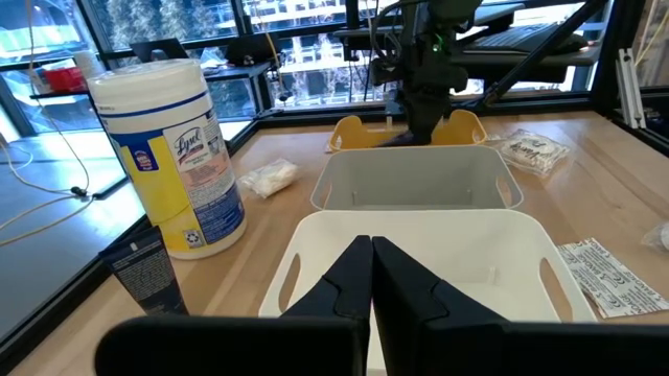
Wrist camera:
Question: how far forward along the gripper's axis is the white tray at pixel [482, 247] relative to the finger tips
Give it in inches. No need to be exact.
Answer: It's 6 in.

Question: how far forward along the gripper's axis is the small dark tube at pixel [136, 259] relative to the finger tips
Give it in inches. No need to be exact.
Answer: It's 6 in.

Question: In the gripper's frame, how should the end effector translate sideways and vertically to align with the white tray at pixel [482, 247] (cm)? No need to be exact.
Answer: Go 11 cm to the right and 9 cm down.

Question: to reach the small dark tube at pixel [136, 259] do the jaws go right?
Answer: no

